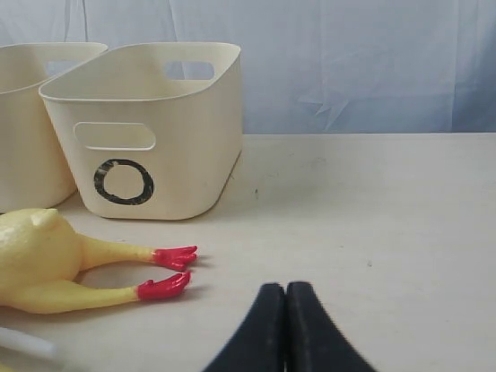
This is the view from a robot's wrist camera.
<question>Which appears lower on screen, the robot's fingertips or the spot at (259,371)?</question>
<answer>The spot at (259,371)</answer>
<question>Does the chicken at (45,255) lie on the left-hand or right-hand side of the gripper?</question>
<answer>Left</answer>
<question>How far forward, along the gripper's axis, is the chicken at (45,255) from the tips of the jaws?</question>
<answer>225 mm</answer>
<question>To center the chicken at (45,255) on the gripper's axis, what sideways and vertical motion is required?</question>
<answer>Left: 193 mm / down: 100 mm</answer>
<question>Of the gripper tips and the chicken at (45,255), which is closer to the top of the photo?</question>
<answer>The chicken at (45,255)</answer>
